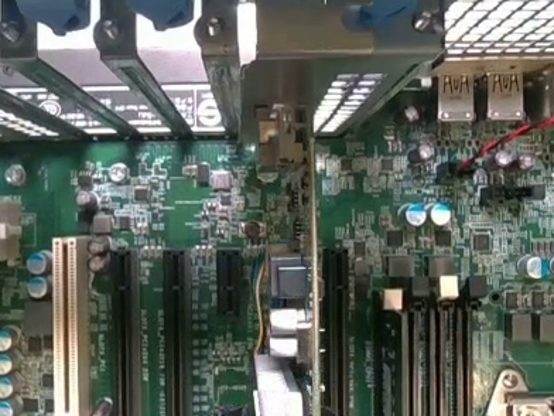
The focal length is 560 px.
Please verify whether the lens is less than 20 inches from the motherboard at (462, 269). Yes
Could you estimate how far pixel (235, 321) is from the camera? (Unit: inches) Approximately 8.6 inches.
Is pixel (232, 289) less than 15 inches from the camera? Yes
